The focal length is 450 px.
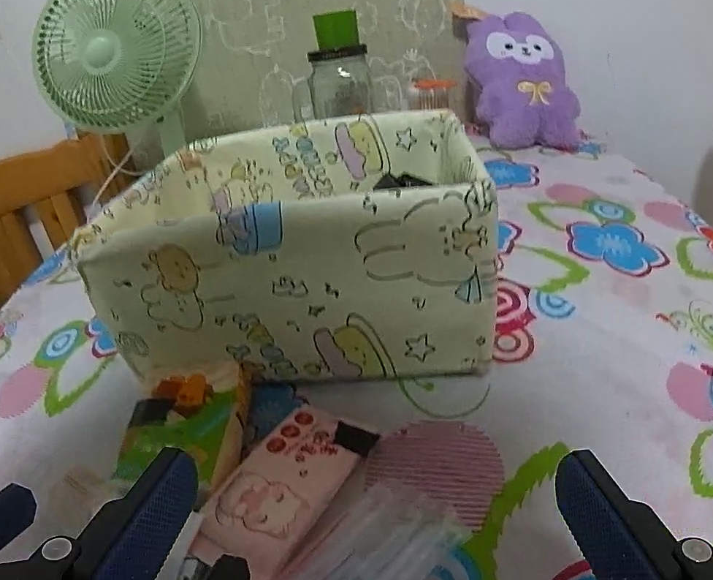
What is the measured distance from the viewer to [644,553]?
60mm

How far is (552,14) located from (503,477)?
665mm

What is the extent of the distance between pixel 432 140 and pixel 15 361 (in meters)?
0.368

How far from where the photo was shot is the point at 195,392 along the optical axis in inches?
8.05

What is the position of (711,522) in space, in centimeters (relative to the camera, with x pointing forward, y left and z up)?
(12.0, -14.3, -9.0)

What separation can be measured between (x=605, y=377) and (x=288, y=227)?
0.167 m

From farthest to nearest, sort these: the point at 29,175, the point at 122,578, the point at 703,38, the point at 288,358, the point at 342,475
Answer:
the point at 29,175 → the point at 703,38 → the point at 288,358 → the point at 342,475 → the point at 122,578

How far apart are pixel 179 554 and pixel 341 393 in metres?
0.110

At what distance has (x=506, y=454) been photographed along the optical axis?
17.4 cm

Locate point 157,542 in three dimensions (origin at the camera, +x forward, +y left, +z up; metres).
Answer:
(0.082, 0.046, -0.055)

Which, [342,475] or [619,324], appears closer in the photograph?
[342,475]

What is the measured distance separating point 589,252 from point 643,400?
0.143 metres

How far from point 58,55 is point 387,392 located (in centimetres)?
51.3

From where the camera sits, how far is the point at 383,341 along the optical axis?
20.2 centimetres

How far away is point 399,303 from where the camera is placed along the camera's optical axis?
191mm

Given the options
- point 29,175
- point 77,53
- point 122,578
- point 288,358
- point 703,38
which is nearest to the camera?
point 122,578

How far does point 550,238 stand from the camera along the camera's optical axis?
0.319 metres

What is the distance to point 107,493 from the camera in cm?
15.9

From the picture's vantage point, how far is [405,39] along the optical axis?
23.04 inches

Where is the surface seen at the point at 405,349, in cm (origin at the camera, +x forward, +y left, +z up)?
(20.4, -2.3, -2.7)

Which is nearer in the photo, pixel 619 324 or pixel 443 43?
pixel 619 324

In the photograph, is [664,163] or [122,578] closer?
[122,578]

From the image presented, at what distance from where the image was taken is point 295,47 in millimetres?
598
